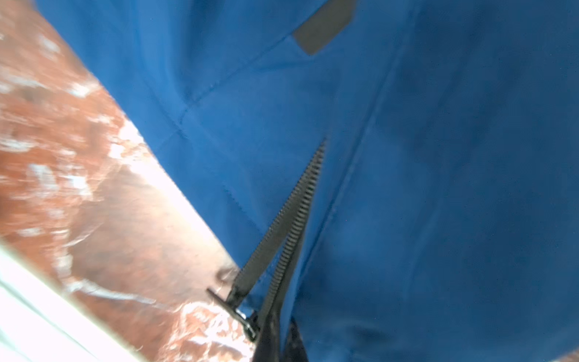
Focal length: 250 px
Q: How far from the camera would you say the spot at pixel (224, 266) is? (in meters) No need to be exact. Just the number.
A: 0.13
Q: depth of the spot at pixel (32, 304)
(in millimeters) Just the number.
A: 136
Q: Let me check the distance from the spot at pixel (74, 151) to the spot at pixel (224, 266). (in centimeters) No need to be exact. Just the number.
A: 10
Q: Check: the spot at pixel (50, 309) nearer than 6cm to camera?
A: No
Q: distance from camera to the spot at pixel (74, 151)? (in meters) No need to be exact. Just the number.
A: 0.12
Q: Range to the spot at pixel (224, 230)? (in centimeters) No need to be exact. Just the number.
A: 12
